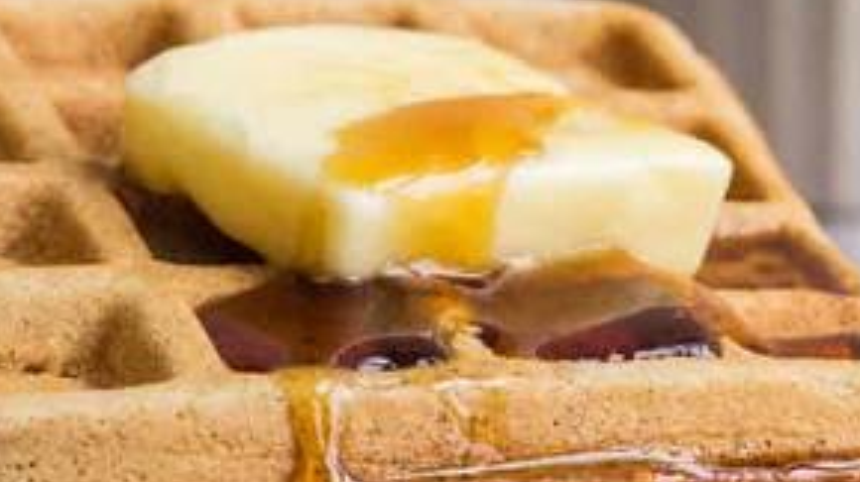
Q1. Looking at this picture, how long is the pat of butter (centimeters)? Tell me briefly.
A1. My estimate is 5.7 cm.

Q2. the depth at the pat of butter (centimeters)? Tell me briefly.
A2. Estimated at 56.7 cm.

